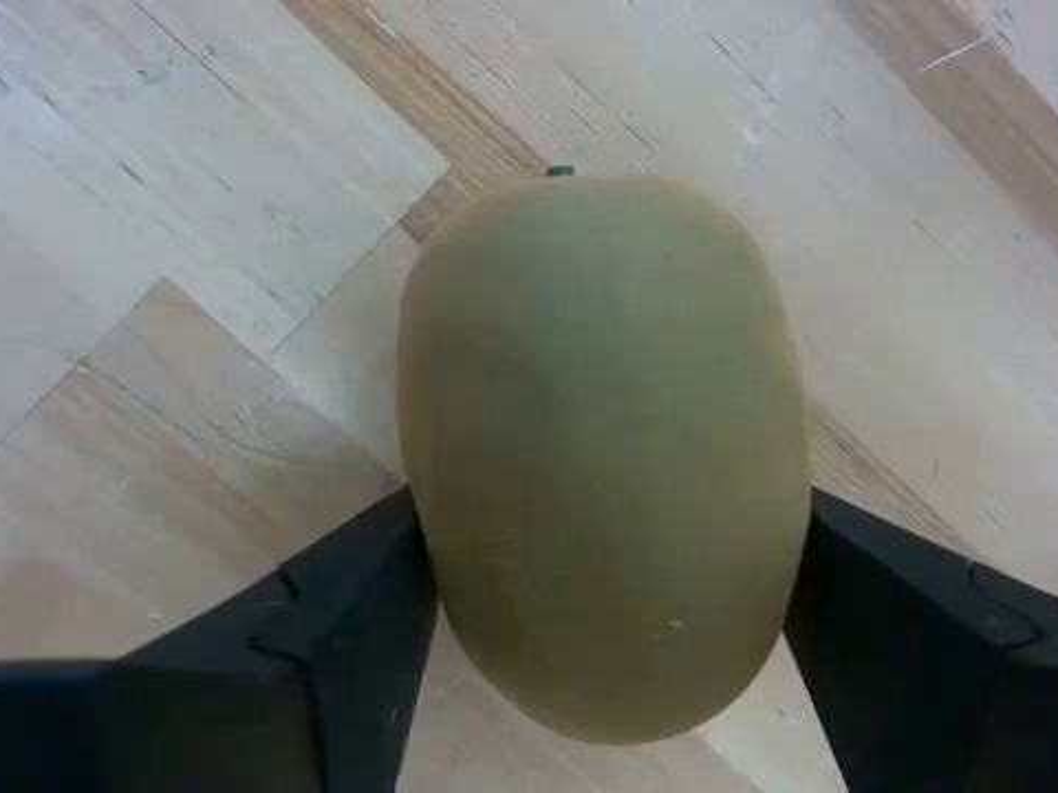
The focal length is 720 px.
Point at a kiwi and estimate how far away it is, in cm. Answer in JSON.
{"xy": [602, 450], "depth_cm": 7.6}
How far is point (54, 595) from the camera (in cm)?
10.8
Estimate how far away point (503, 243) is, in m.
0.08
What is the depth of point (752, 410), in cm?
7.9
